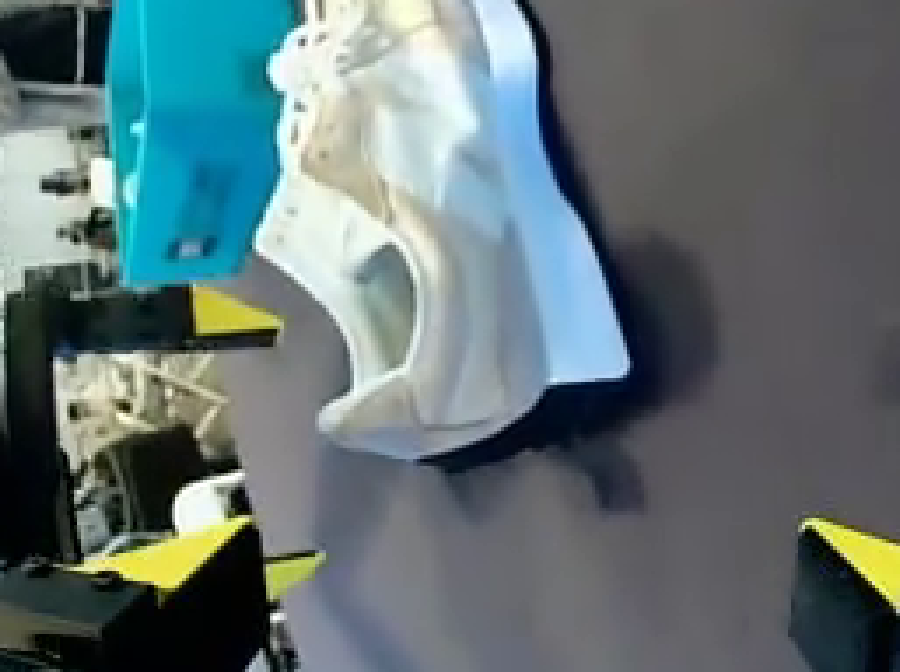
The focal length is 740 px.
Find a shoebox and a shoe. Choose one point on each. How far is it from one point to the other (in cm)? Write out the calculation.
Shoebox: pixel (208, 1), depth ≈ 55.2 cm
Shoe: pixel (418, 211), depth ≈ 27.6 cm
Offset in the image plane ≈ 30.7 cm
Depth offset = 55.2 - 27.6 = 27.6 cm
Total distance = √(offset in the image plane² + depth offset²) = √(30.7² + 27.6²) = 41.3 cm
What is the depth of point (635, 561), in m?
0.316
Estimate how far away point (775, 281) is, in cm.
24.5
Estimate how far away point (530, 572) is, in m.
0.388
